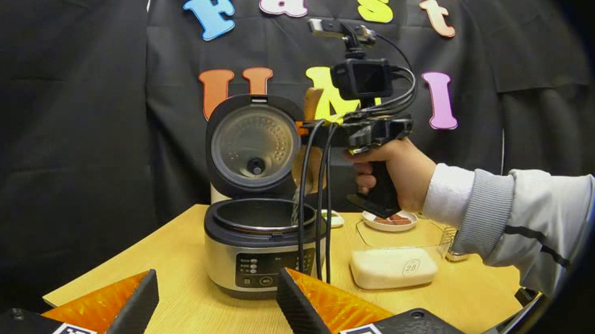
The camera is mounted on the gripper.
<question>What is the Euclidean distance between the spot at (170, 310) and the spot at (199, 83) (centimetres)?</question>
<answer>I'd say 104 cm.</answer>
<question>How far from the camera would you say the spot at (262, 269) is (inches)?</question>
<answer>15 in, roughly.</answer>
